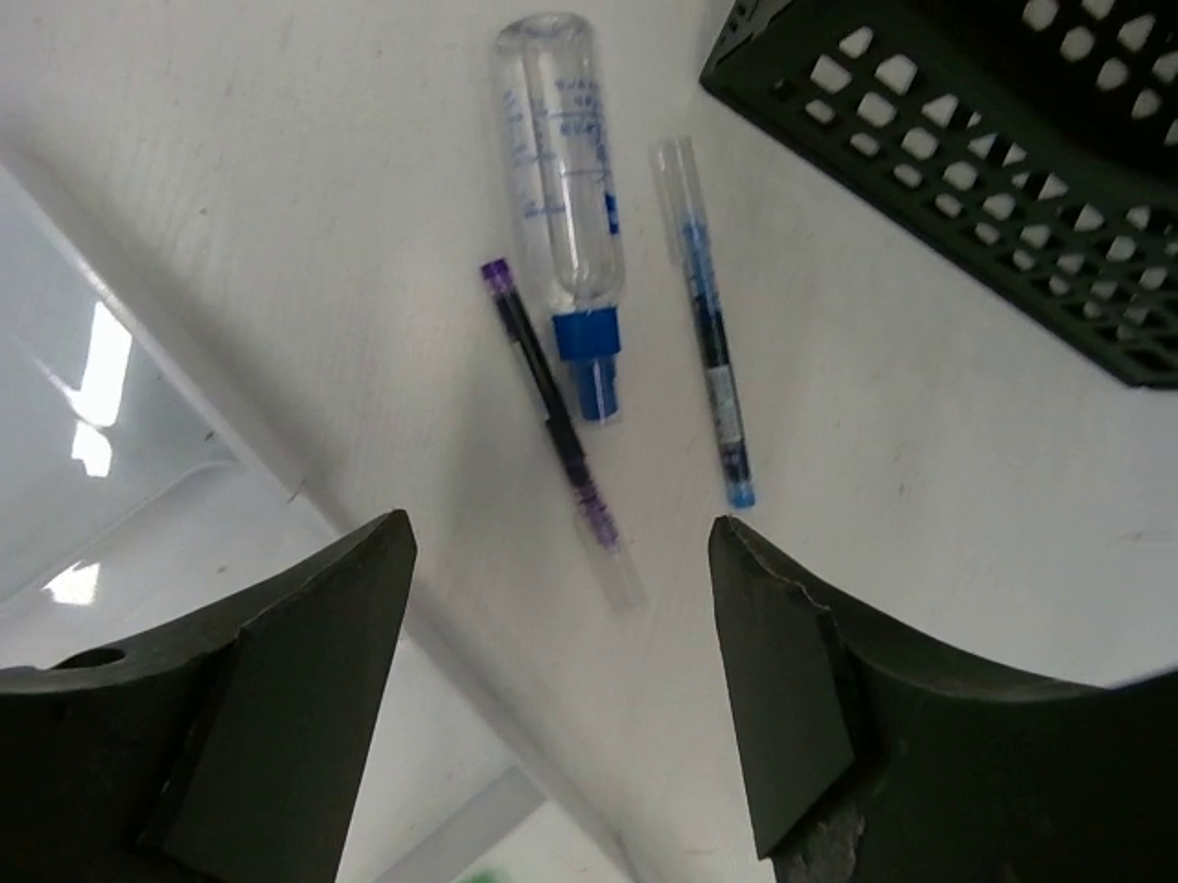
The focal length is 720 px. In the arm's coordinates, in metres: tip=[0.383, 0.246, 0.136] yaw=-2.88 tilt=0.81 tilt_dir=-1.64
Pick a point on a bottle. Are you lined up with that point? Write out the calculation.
Bottle: pixel (562, 173)
Going straight down, the gripper lands at: (468, 458)
Offset right in the image ≈ 0.029 m
Offset up in the image ≈ 0.095 m
Image right, in the arm's axes = (cos(yaw), sin(yaw)) = (cos(-2.88), sin(-2.88)) = (-0.966, -0.259)
Image up, in the arm's axes = (-sin(yaw), cos(yaw)) = (0.259, -0.966)
Move = offset right × image right + offset up × image up = 0.029 × (-0.966, -0.259) + 0.095 × (0.259, -0.966) = (-0.003, -0.099) m
Target = tip + move = (0.383, 0.246) + (-0.003, -0.099) = (0.380, 0.147) m
Distance to move = √((-0.003)² + (-0.099)²) = 0.099 m
Lined up (within 0.02 m)? 0.099 ≥ 0.02, so no
